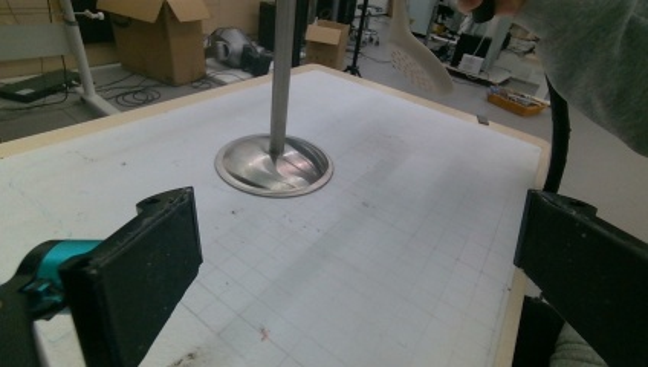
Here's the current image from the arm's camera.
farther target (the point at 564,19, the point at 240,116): The point at 240,116.
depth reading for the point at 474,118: 698 mm.
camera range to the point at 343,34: 2668 mm.
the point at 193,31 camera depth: 2053 mm.
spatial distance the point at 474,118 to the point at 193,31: 1940 mm.
